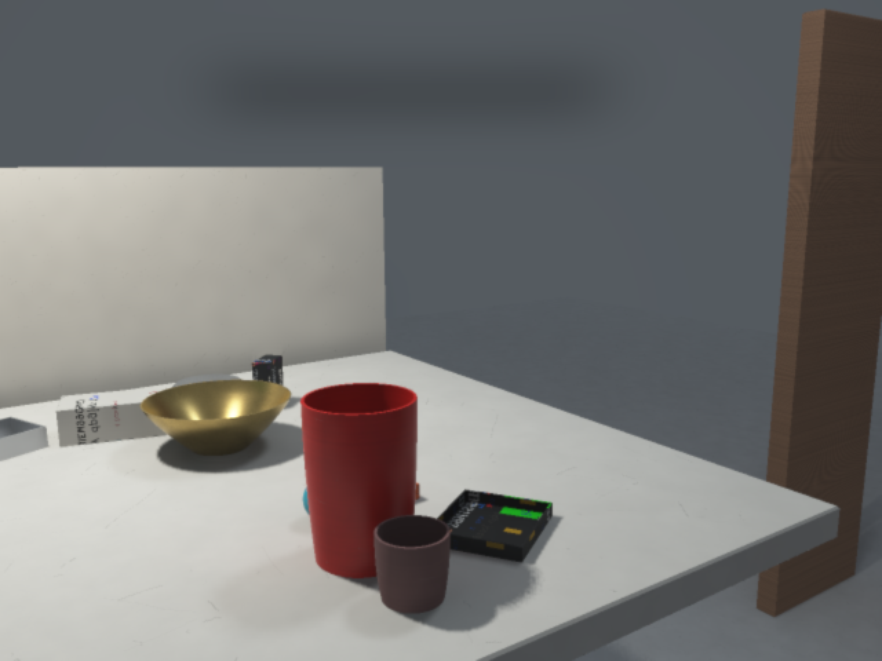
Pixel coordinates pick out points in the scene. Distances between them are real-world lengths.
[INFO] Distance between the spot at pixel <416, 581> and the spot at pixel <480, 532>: 13 cm
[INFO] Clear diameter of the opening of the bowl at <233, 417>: 15 cm
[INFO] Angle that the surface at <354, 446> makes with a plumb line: 1 degree
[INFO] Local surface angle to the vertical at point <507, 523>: 90 degrees
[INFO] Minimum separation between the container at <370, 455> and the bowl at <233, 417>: 18 cm
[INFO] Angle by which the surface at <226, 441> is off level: 46 degrees
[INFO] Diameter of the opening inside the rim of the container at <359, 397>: 8 cm
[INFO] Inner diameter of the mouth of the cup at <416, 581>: 5 cm
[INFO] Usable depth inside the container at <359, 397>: 12 cm
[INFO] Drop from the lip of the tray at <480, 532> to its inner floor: 1 cm
